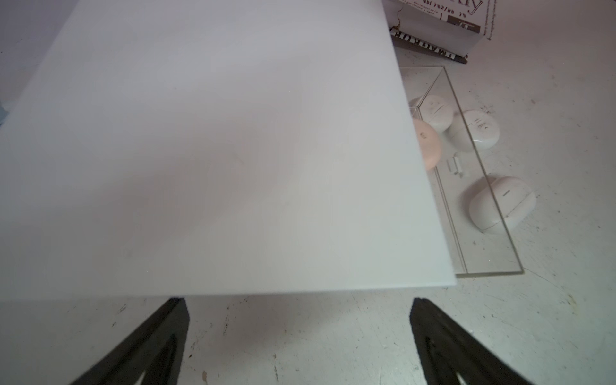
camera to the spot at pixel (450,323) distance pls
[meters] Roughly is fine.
0.08 meters
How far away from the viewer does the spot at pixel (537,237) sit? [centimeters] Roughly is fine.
22 centimeters
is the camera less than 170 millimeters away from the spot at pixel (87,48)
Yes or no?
yes
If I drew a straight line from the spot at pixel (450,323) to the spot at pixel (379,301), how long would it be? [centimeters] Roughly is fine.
12 centimeters
